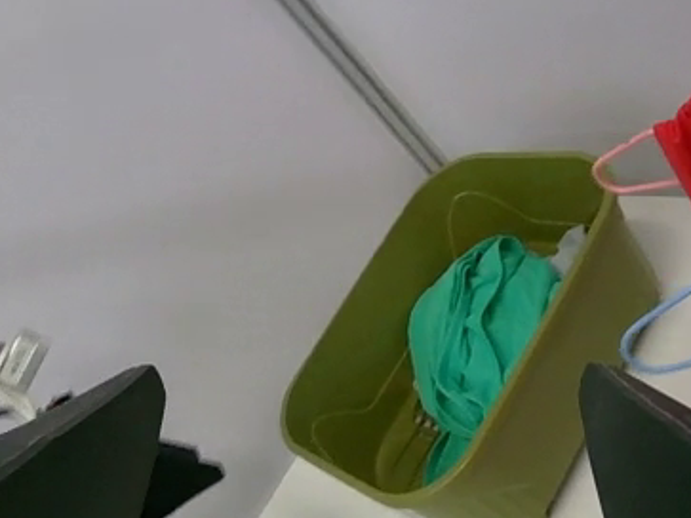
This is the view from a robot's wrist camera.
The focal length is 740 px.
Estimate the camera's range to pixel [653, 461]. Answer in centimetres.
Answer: 10.9
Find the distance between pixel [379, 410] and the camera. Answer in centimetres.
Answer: 86.1
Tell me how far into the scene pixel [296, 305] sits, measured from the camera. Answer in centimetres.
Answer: 103.7
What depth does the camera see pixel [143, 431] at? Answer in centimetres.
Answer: 13.9
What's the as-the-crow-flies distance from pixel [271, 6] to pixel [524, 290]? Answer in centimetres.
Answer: 50.7
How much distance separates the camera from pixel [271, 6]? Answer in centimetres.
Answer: 97.9
